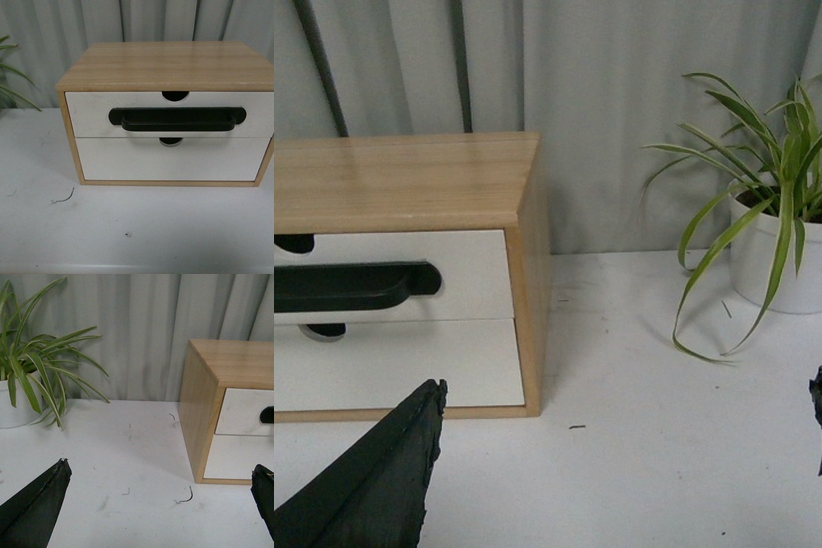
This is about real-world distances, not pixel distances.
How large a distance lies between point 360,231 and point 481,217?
0.09 metres

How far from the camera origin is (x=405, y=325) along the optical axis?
1.258 ft

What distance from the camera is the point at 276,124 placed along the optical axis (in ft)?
2.03

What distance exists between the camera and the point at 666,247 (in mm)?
711

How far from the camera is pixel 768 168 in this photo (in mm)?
583

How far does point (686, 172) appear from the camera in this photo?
2.077ft

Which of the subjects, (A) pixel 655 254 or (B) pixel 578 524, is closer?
(B) pixel 578 524

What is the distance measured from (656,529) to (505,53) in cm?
53.1

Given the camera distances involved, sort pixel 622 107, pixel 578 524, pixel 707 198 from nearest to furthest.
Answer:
pixel 578 524 → pixel 622 107 → pixel 707 198

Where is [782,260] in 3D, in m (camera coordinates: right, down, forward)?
(0.242, -0.014, 0.455)

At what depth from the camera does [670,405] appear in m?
0.44

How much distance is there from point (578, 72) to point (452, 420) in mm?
436

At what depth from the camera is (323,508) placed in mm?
66

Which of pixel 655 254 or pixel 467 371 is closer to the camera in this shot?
pixel 467 371

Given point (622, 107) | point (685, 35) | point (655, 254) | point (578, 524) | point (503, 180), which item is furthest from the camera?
point (655, 254)

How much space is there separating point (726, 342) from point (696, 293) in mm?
107

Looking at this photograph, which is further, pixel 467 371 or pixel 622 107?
pixel 622 107

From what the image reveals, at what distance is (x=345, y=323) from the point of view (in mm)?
385

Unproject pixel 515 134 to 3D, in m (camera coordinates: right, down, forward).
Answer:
(-0.039, -0.170, 0.555)

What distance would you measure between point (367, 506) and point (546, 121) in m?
0.58

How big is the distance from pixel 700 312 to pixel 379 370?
38.0 cm

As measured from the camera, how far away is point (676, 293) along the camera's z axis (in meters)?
0.61

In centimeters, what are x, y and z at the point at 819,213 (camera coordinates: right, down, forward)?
(33.8, -7.6, 54.6)
